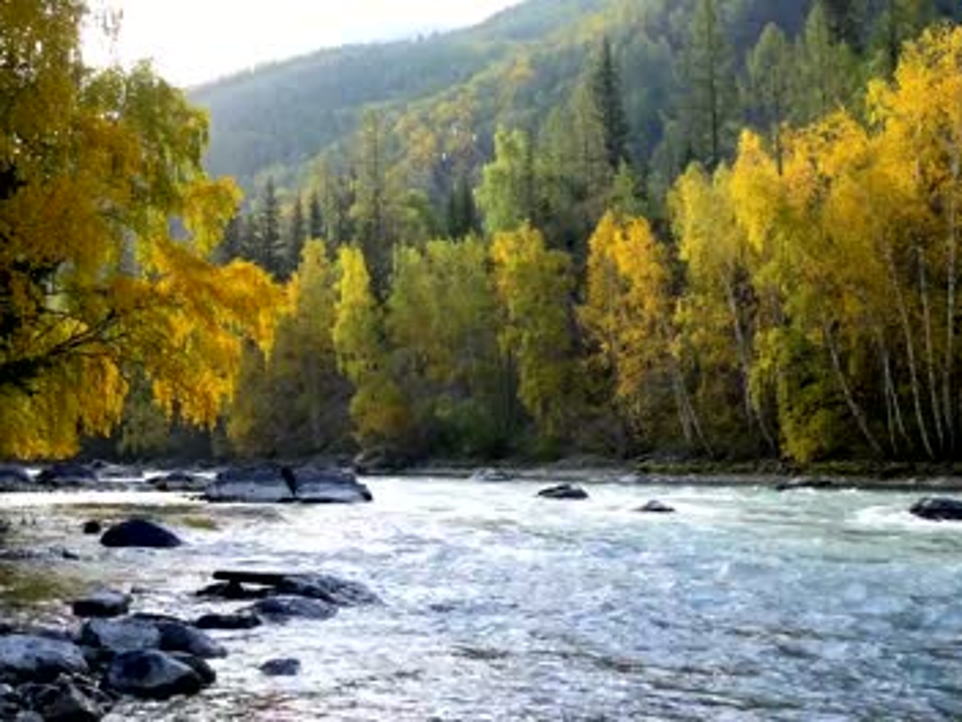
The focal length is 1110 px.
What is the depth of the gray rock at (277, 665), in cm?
873.4
